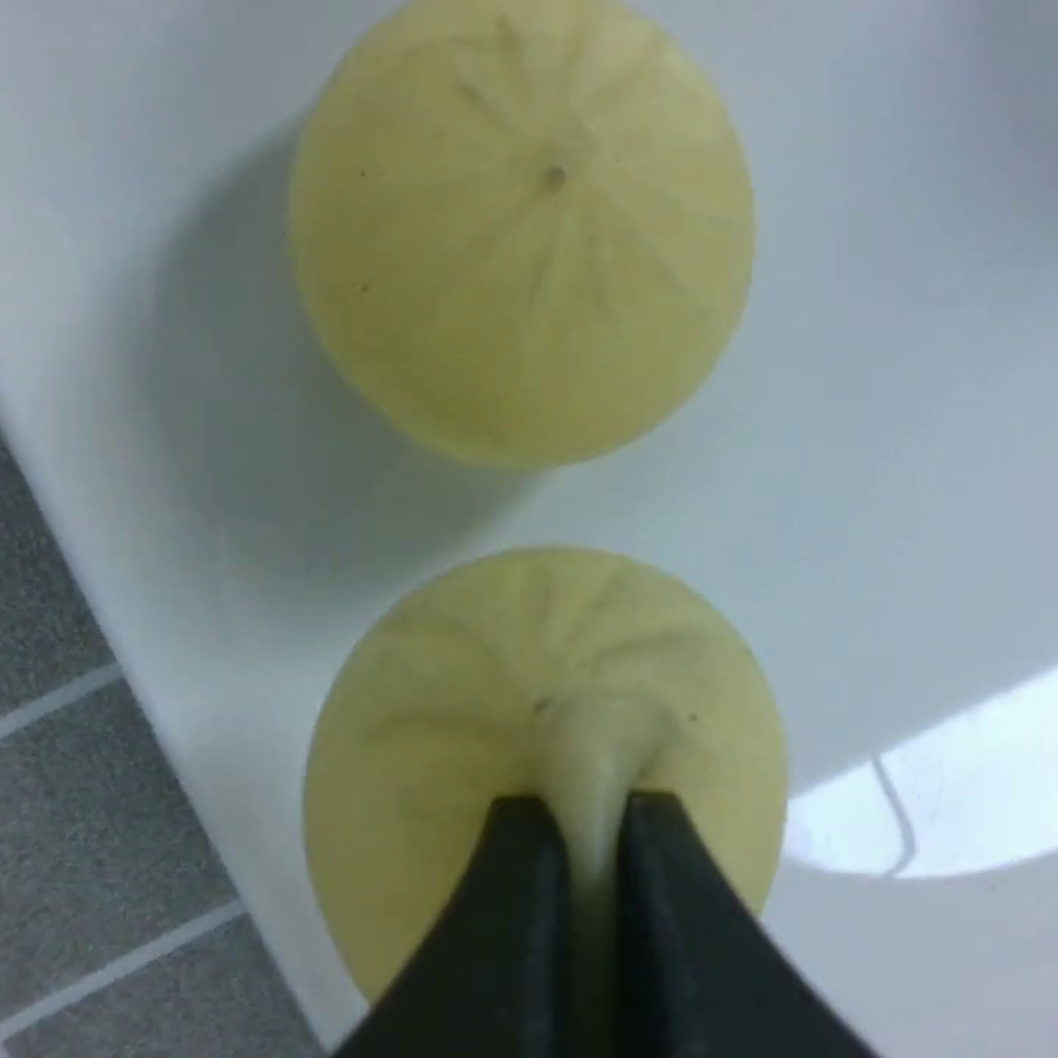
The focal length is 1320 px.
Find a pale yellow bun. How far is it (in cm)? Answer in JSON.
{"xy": [519, 222], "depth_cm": 13.2}
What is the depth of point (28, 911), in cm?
18.6
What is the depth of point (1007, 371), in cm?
18.7
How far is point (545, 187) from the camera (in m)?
0.13
